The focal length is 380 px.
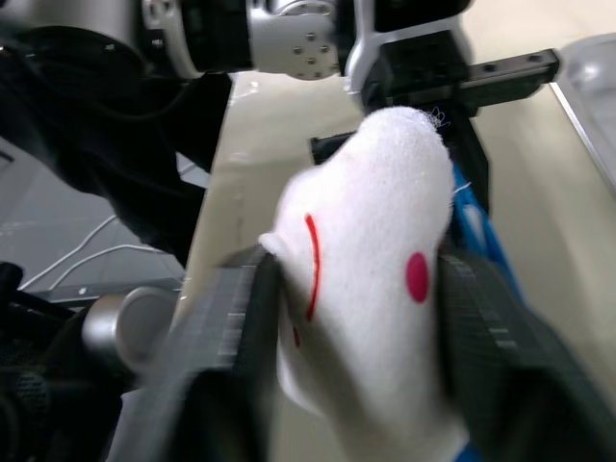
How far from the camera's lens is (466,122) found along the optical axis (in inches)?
6.26

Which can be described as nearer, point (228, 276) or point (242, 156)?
point (228, 276)

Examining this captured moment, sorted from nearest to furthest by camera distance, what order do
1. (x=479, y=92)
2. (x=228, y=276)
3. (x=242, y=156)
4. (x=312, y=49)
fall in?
(x=228, y=276) → (x=479, y=92) → (x=312, y=49) → (x=242, y=156)

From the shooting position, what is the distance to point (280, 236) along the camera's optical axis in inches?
3.38

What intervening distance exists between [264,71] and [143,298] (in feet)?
0.81

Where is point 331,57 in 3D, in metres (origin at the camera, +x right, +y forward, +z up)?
(0.014, 0.227, 0.103)

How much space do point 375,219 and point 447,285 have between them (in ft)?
0.06

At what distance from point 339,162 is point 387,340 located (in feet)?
0.13

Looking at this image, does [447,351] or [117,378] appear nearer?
[447,351]

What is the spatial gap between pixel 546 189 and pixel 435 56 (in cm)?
11.4

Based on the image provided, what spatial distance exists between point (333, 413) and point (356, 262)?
0.03 m

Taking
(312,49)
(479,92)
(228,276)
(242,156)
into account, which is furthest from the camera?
(242,156)

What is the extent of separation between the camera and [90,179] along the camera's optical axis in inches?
26.21

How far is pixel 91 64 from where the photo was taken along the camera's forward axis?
0.22 metres

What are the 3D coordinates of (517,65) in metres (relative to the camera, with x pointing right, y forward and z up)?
(0.088, 0.157, 0.068)

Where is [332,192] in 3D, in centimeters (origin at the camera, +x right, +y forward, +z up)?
(0.5, 8.1, 0.8)

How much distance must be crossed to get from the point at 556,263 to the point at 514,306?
157 mm

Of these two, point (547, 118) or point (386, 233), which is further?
point (547, 118)

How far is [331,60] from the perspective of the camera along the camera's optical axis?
230mm

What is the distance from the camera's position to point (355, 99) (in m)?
0.19

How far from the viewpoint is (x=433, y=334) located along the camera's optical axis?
7.3cm

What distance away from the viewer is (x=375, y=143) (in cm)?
8.3

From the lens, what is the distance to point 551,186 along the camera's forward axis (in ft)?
0.71
